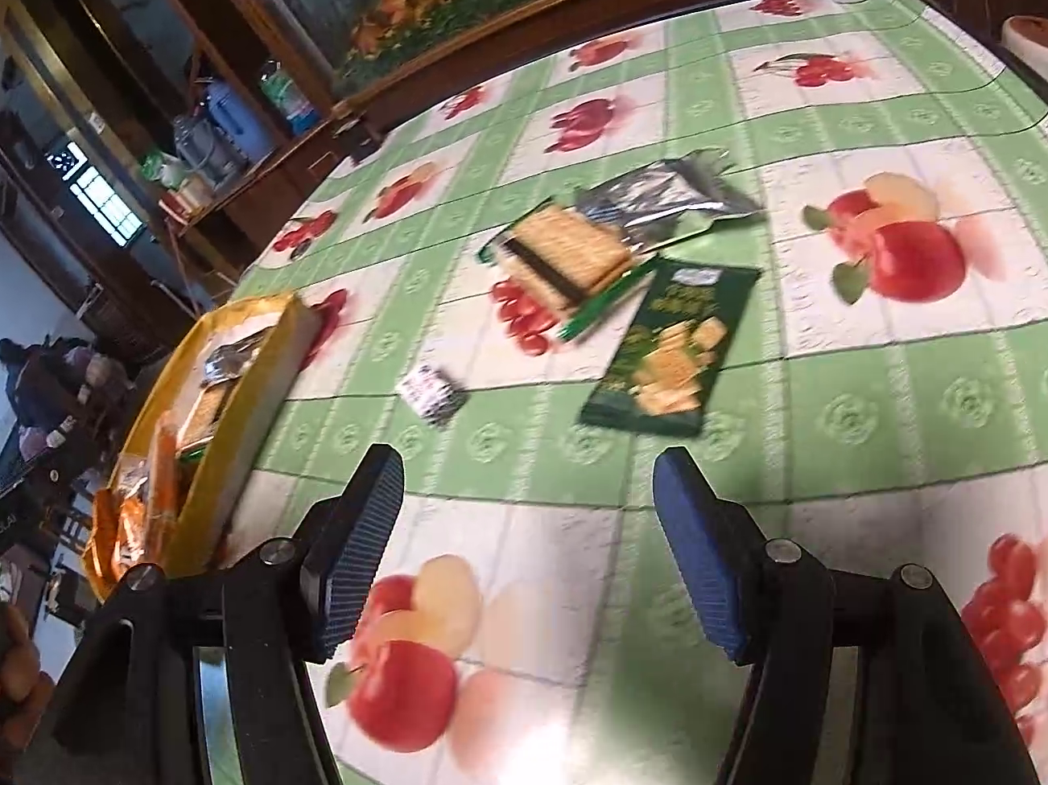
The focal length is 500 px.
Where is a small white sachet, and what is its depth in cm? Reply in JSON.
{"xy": [435, 396], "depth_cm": 23.7}
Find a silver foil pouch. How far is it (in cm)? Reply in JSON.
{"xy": [660, 199], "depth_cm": 23.8}
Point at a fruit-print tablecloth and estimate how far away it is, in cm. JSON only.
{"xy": [873, 400], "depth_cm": 14.3}
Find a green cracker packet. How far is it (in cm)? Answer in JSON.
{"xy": [672, 355], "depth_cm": 19.4}
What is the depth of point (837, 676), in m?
0.10
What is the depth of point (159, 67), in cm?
164.4
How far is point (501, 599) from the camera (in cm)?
16.6
